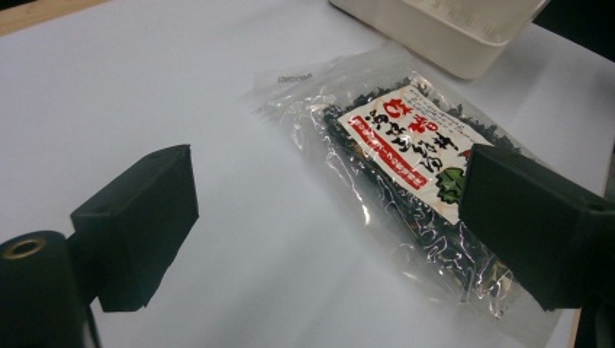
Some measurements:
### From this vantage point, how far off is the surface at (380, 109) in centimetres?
27.5

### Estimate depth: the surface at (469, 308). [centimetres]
20.8

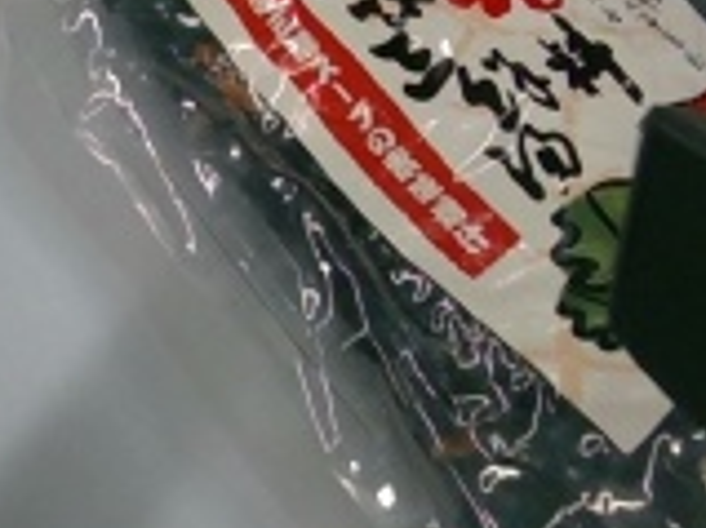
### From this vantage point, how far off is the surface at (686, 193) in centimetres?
9.3

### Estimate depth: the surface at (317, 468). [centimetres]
16.2

